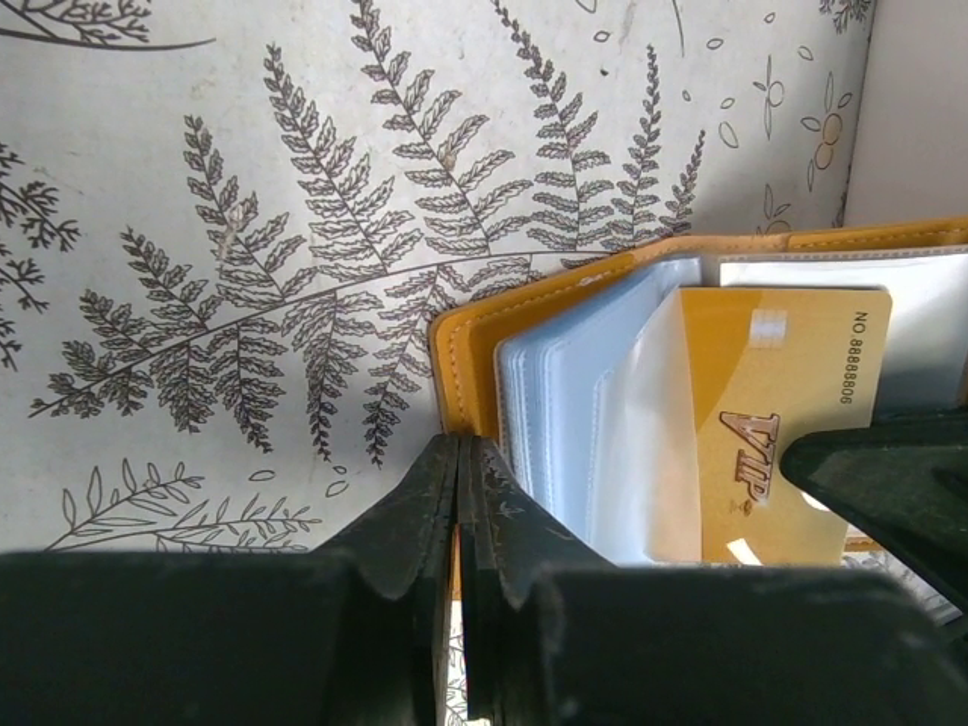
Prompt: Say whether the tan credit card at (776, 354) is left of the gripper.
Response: No

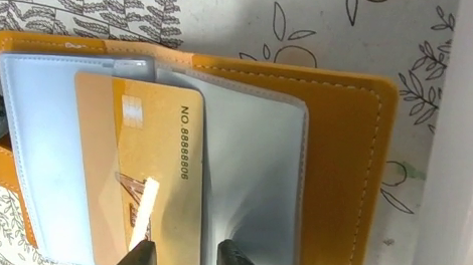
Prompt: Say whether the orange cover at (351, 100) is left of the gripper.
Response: No

